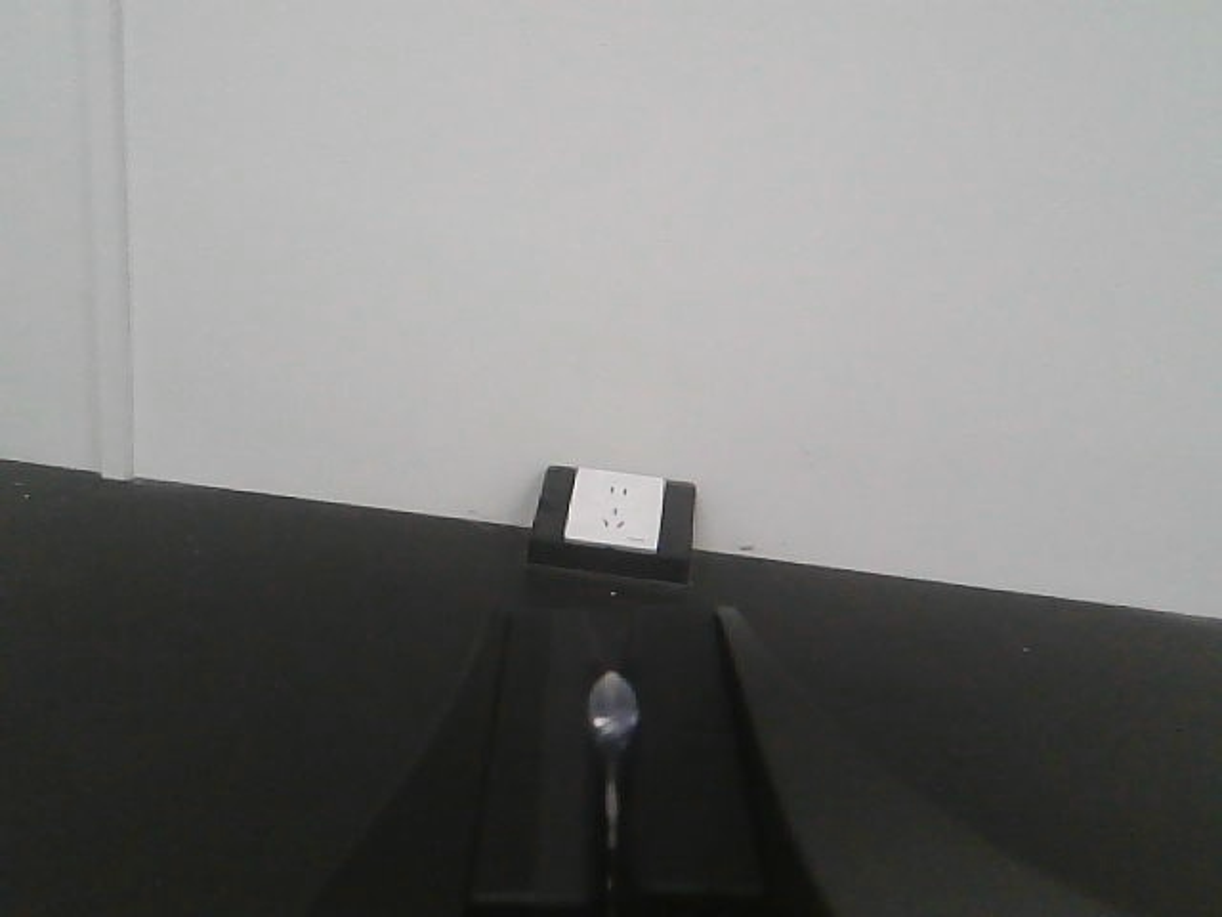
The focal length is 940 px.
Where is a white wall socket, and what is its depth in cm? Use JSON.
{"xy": [613, 505], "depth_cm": 87.6}
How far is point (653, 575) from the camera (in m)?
0.844
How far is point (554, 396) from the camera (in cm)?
89.8
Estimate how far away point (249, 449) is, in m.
0.938
